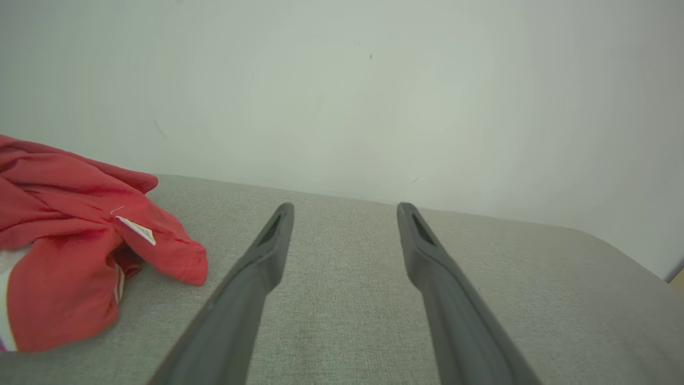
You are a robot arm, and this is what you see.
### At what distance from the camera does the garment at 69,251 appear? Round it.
It's 0.16 metres away.

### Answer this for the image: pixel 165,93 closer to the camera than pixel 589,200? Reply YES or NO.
YES.

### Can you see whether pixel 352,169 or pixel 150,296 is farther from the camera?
Pixel 352,169, it's more distant.

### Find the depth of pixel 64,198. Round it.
Somewhere near 0.17 metres.

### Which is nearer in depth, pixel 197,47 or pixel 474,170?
Looks like pixel 197,47.

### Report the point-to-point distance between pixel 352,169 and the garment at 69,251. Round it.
About 0.48 metres.

